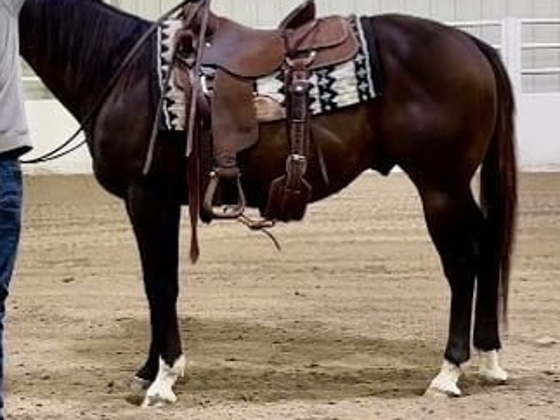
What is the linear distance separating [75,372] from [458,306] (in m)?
1.54

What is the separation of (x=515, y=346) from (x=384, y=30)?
4.98ft

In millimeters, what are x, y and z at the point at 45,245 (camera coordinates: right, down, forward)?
(-1526, 232, 7345)

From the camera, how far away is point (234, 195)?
4.12m

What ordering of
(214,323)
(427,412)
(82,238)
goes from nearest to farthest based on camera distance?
(427,412)
(214,323)
(82,238)

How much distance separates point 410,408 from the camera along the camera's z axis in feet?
13.2

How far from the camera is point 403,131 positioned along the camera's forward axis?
13.8 ft

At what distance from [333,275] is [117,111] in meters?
2.54

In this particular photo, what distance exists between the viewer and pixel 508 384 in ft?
14.2

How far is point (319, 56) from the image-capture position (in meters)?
4.15

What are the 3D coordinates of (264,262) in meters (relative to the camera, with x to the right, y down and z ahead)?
(-0.09, 0.31, 6.71)

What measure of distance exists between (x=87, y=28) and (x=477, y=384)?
6.44 ft

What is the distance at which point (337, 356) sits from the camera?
15.6 ft

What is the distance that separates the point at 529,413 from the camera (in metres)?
3.96

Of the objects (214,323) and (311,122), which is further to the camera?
(214,323)

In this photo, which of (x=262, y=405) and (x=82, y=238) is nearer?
(x=262, y=405)

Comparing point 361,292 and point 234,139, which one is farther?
point 361,292

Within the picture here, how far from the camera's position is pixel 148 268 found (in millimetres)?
4156

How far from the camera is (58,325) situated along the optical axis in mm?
5341

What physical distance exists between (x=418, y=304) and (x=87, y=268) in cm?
208

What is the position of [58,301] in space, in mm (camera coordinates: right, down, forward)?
(-1145, 468, 5836)

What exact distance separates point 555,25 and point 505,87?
7700 mm

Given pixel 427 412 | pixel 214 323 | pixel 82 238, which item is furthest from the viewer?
pixel 82 238
